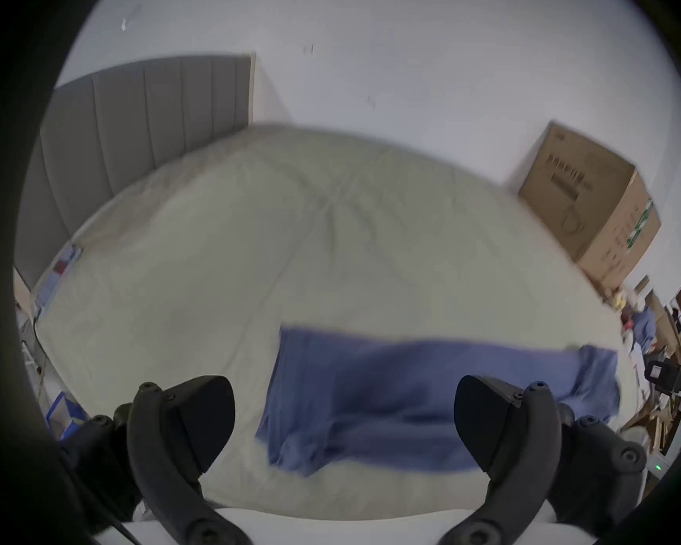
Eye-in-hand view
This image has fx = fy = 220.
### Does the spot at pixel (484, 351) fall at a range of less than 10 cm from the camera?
nope

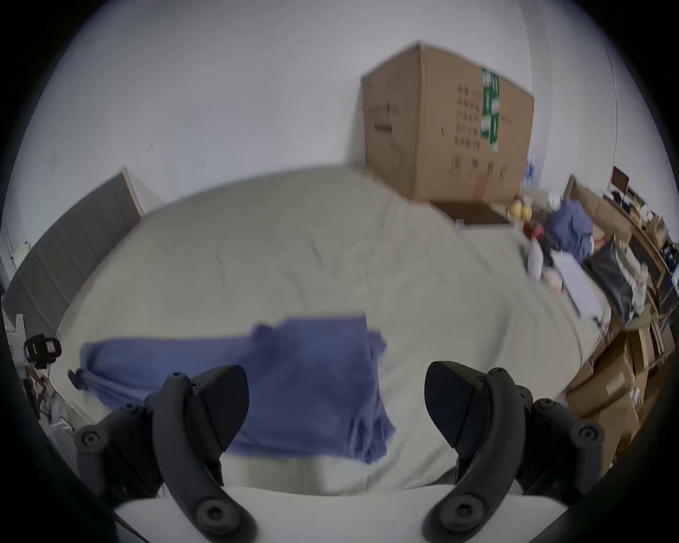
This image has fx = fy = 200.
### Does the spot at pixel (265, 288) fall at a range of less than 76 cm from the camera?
yep

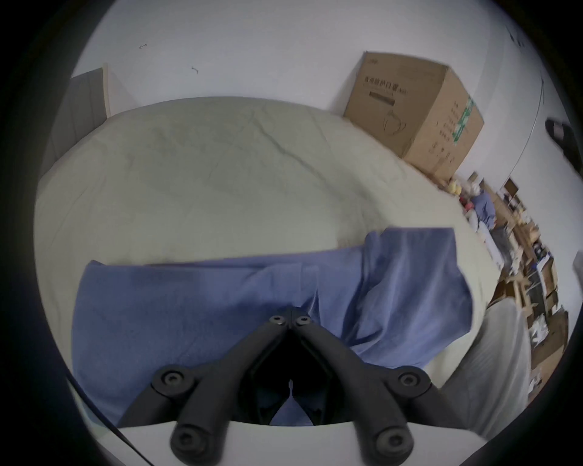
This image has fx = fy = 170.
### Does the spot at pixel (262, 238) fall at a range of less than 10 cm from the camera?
nope

